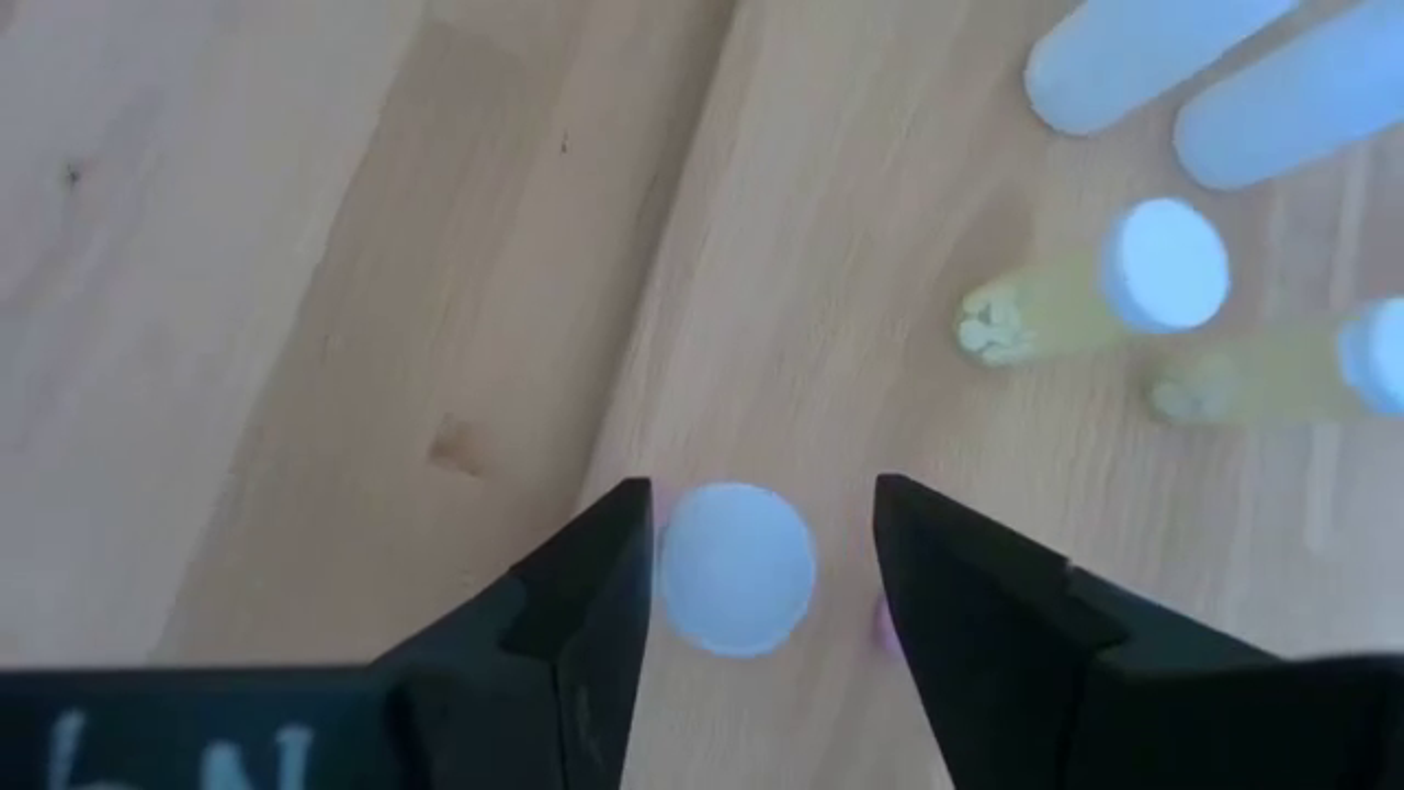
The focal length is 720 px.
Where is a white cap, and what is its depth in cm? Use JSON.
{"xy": [738, 547], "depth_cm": 10.9}
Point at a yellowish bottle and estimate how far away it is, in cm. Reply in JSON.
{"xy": [1148, 288], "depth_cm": 13.8}
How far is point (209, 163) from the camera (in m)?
0.198
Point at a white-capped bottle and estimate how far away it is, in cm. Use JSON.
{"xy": [1312, 97], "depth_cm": 18.7}
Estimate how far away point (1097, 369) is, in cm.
20.7
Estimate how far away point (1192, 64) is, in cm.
17.7
